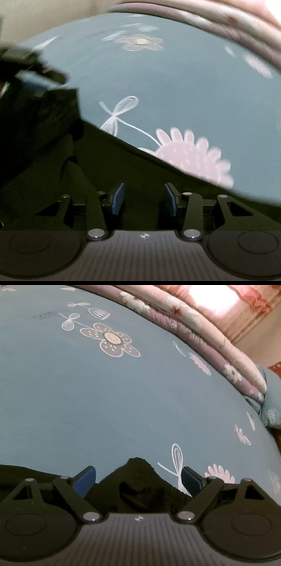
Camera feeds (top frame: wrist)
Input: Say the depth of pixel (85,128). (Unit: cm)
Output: 22
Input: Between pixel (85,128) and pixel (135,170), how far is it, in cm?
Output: 10
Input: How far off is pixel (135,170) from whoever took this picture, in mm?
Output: 187
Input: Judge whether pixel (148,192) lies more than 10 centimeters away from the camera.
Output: Yep.
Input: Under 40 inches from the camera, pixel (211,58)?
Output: Yep.
